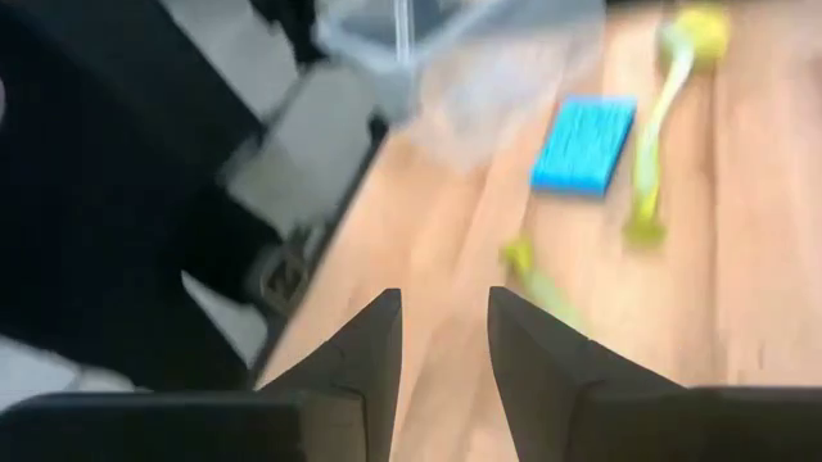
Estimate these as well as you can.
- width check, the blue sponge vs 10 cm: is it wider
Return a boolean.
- False
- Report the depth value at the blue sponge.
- 35.9 cm.
